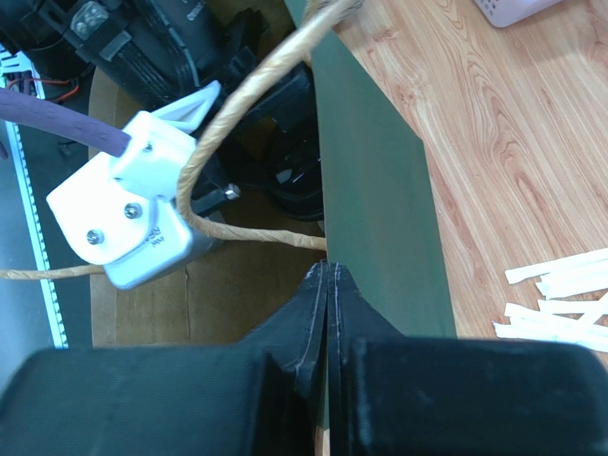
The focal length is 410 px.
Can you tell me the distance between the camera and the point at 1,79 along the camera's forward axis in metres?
0.47

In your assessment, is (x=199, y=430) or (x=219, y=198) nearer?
(x=199, y=430)

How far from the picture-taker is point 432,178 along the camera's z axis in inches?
18.07

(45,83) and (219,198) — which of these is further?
(45,83)

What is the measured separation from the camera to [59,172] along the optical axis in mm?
453

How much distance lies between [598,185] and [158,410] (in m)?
0.56

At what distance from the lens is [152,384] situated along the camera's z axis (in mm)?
33

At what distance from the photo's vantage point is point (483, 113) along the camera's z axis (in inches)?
18.91

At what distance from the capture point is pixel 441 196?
0.45 meters

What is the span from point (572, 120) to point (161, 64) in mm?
498

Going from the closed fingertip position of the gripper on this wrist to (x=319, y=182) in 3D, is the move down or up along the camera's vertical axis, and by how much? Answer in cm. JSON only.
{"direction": "up", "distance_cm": 4.8}

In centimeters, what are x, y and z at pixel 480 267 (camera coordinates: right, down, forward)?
(19.3, 4.3, 43.4)

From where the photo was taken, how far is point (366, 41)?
1.652ft

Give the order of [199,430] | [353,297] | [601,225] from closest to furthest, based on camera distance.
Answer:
1. [199,430]
2. [353,297]
3. [601,225]

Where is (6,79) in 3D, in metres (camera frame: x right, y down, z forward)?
(-0.335, -0.168, 0.477)

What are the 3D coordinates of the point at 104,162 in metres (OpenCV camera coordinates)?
(-0.071, -0.023, 0.149)

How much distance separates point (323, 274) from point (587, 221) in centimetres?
44.9

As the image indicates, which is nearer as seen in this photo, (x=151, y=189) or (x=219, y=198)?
(x=151, y=189)

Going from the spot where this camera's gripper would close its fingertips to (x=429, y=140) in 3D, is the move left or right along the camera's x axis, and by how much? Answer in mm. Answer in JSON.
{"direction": "right", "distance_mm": 140}

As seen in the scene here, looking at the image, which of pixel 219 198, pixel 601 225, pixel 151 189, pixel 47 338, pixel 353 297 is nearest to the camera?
pixel 353 297

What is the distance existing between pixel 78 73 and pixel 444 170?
42.5 cm

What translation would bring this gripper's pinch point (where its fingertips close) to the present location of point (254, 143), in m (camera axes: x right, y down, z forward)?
(-0.043, -0.078, 0.151)

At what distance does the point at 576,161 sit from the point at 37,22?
0.57 m

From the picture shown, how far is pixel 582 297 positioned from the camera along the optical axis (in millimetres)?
424

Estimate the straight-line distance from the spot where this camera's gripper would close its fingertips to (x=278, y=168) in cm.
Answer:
15.3

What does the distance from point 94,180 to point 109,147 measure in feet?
0.09

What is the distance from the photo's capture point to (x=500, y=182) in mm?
459
